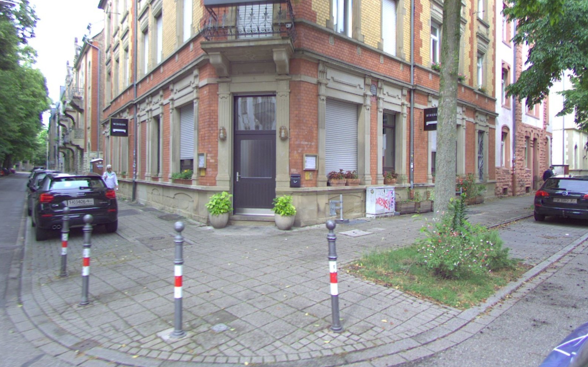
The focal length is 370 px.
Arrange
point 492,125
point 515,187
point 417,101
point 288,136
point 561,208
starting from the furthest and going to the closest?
1. point 515,187
2. point 492,125
3. point 417,101
4. point 561,208
5. point 288,136

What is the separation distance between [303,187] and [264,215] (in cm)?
131

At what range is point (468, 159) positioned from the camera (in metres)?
17.0

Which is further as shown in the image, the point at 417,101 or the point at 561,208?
the point at 417,101

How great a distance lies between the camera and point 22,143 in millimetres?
58825

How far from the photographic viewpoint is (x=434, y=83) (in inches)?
565

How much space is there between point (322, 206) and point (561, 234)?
5.89 metres

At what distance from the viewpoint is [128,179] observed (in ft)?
53.5

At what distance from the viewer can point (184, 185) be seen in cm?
1083

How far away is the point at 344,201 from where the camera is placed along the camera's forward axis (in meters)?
10.8

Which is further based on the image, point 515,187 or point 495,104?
point 515,187

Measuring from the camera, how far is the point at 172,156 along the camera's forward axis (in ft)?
39.1

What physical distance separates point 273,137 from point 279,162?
75cm

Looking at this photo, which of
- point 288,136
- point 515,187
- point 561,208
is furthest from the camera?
point 515,187

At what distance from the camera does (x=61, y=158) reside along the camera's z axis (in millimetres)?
53675

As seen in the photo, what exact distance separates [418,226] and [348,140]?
3.14 meters

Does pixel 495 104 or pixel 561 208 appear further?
pixel 495 104

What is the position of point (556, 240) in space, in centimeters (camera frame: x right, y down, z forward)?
(588, 122, 882)

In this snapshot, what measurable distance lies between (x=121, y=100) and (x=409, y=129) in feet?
44.9

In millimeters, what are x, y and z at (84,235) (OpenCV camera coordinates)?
(-5077, 1225, 8703)

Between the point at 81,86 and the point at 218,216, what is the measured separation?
102 ft

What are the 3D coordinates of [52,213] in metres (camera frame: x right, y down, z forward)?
(-5.39, 0.65, 7.91)

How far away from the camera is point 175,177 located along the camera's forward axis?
1160 cm
